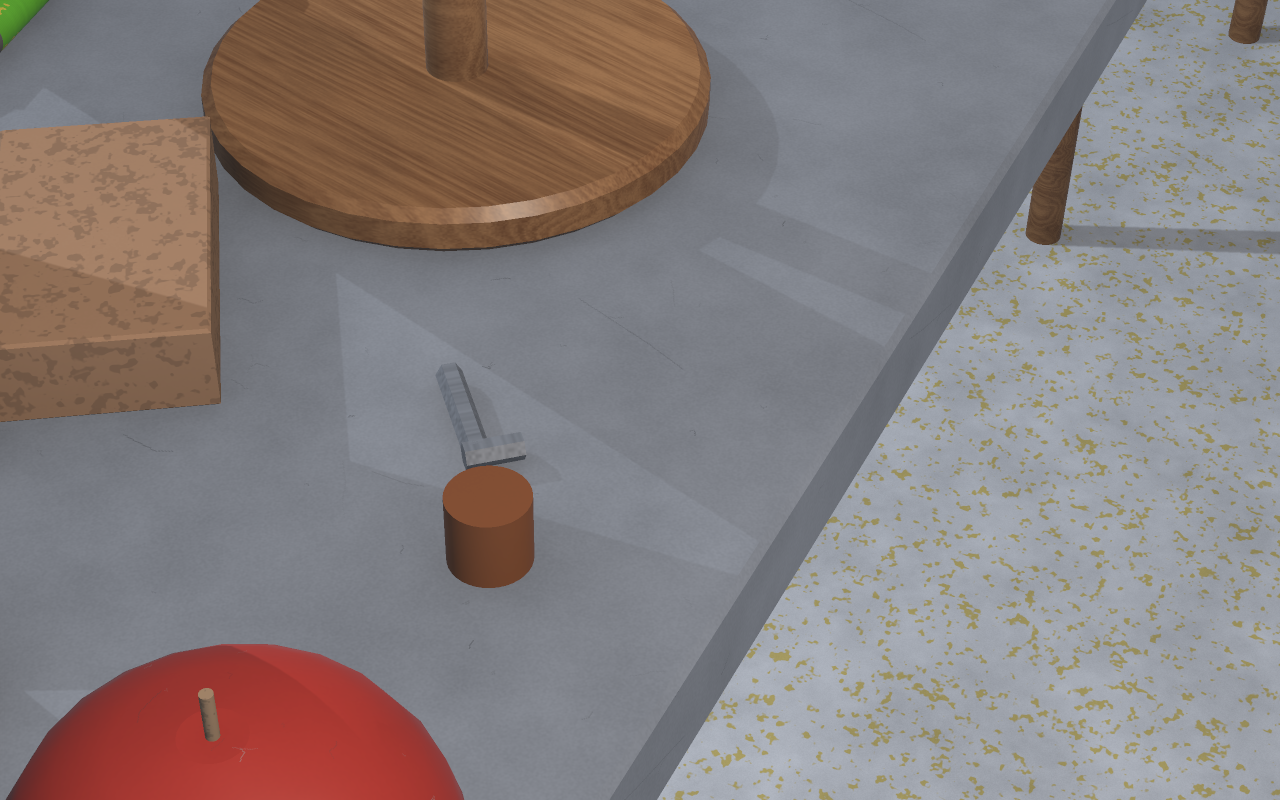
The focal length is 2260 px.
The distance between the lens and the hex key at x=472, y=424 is 0.537 m.
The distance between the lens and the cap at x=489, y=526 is 0.491 m.
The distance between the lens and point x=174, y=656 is 0.392 m.
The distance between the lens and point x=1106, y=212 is 1.840 m.
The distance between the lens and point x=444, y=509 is 0.497 m.
